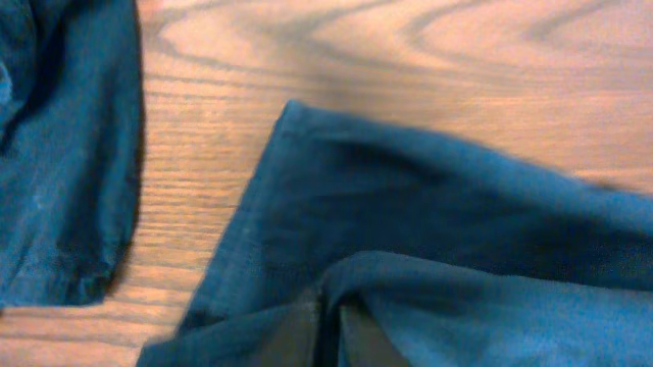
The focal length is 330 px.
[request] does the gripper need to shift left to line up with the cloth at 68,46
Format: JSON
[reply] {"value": true}
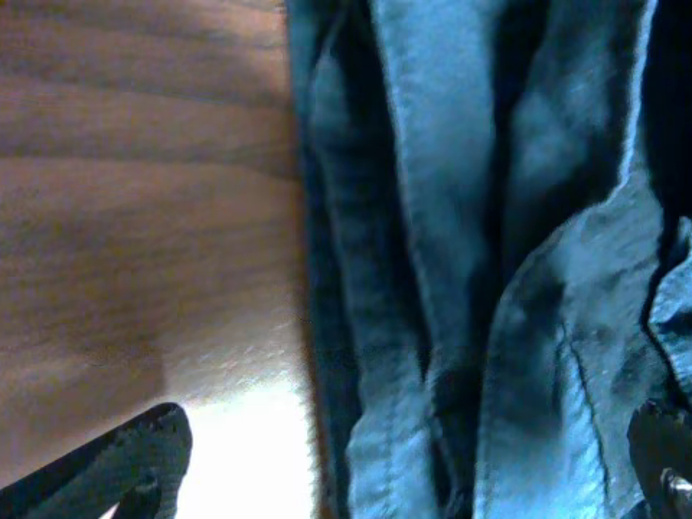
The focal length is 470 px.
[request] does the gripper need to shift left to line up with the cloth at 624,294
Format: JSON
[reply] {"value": false}
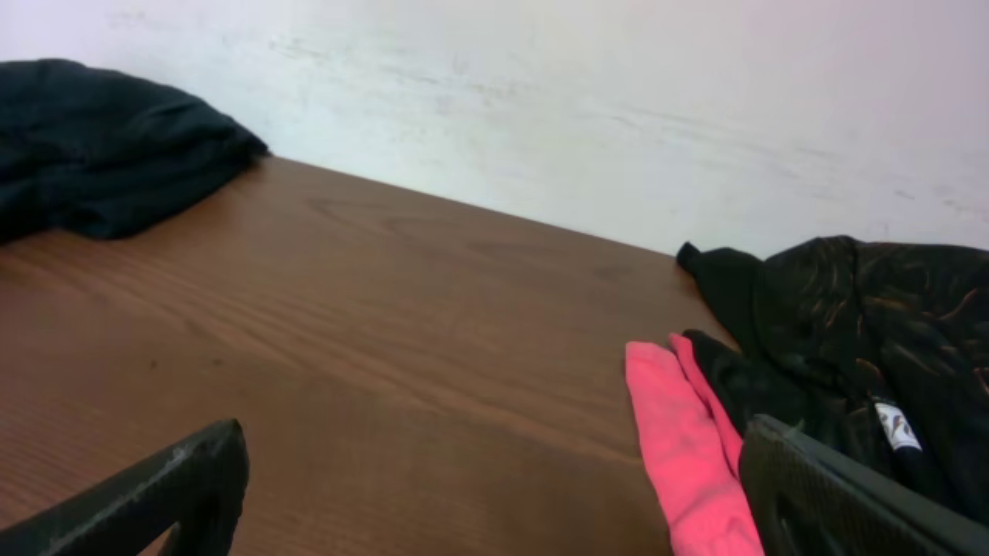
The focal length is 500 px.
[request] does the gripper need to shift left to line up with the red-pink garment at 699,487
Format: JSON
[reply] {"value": false}
